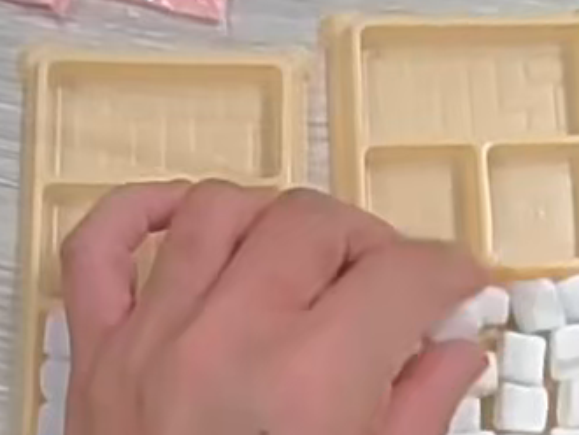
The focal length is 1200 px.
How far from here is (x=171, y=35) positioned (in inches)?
13.41

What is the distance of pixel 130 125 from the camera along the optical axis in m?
0.335

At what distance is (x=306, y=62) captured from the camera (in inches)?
13.34

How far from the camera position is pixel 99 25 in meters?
0.340

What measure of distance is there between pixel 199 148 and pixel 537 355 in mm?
107

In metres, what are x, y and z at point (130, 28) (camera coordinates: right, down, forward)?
(-0.045, -0.053, 0.340)

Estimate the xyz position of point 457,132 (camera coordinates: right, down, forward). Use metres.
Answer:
(0.047, -0.024, 0.345)

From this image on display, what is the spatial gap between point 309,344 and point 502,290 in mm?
97

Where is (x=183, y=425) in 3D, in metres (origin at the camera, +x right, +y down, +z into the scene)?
(-0.021, 0.042, 0.239)

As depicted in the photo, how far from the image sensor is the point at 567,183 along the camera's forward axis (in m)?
0.336

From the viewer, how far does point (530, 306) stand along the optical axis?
0.319 metres

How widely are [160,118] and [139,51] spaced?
0.065ft

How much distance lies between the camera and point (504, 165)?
340mm

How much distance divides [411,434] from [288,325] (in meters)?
0.054

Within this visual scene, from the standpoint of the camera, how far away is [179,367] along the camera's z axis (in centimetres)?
24.4

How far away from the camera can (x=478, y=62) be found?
0.347 m

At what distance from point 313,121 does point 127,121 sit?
52 millimetres
